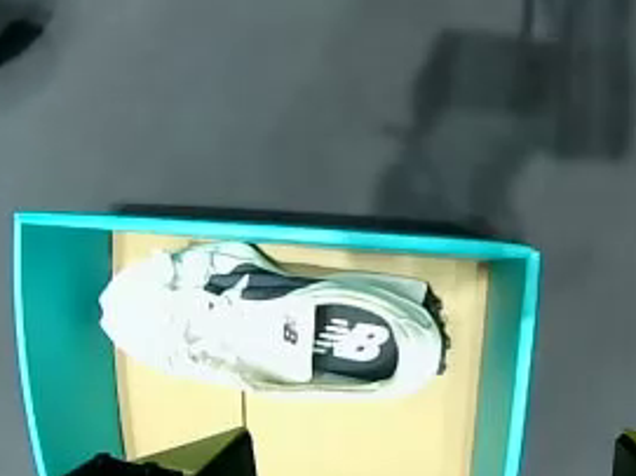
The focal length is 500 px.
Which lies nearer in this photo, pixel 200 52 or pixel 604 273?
pixel 604 273

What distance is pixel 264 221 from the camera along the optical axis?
0.437 metres

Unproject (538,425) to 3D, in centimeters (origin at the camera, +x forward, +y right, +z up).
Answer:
(39.1, 19.1, -17.1)

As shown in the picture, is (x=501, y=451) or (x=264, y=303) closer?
(x=501, y=451)

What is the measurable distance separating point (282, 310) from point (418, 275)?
130mm

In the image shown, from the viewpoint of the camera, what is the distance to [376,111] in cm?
41.6

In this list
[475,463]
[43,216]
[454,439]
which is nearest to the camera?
[43,216]

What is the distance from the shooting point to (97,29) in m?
0.477

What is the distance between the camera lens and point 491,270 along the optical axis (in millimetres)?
387

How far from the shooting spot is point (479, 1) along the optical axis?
0.396 metres

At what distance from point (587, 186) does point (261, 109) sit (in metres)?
0.296

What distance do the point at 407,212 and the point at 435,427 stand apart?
191 mm

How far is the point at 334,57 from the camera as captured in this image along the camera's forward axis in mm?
423

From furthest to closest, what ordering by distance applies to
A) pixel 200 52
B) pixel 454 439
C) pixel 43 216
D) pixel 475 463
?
pixel 200 52, pixel 454 439, pixel 475 463, pixel 43 216

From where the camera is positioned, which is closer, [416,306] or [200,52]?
[416,306]

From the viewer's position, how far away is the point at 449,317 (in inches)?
15.85

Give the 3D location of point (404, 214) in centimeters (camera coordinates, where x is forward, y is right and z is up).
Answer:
(41.3, 7.2, 2.0)

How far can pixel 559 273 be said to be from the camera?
0.386m

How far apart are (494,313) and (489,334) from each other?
0.021 metres

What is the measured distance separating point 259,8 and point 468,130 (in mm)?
229

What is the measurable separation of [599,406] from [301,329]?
281 mm

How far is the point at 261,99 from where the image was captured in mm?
437

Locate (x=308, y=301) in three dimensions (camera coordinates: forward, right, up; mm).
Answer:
(333, -7, -42)
